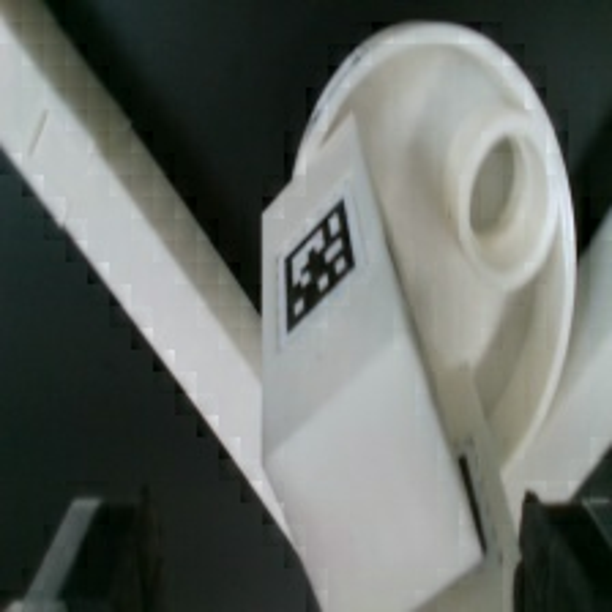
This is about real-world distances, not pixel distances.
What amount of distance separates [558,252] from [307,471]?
0.11m

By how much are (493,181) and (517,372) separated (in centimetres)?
4.5

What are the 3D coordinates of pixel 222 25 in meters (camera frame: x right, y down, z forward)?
(-0.033, -0.058, 0.161)

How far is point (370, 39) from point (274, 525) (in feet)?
0.42

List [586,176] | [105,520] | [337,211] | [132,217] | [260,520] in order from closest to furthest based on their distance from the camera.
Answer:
[105,520]
[337,211]
[132,217]
[586,176]
[260,520]

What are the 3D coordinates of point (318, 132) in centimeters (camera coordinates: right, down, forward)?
(0.3, -3.1, 14.0)

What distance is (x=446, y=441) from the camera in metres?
0.09

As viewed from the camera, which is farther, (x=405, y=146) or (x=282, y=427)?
(x=405, y=146)

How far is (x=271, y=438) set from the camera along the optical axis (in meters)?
0.09

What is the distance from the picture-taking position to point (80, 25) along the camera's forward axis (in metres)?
0.16

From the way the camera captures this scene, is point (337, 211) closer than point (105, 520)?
No

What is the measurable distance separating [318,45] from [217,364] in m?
0.08

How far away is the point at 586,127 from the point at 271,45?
12.2 centimetres

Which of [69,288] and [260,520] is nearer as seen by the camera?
[69,288]

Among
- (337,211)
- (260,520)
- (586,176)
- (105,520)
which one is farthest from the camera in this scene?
(260,520)

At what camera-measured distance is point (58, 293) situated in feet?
0.60

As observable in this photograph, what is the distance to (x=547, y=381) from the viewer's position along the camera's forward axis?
155 millimetres

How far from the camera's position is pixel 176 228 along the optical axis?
15.8cm

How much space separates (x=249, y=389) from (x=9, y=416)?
0.390ft

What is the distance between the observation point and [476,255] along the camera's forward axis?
0.15m

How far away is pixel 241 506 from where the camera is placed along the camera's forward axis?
200 millimetres

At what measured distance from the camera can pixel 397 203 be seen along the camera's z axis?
0.546ft

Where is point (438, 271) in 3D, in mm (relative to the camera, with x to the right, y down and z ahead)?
(51, -7, 171)
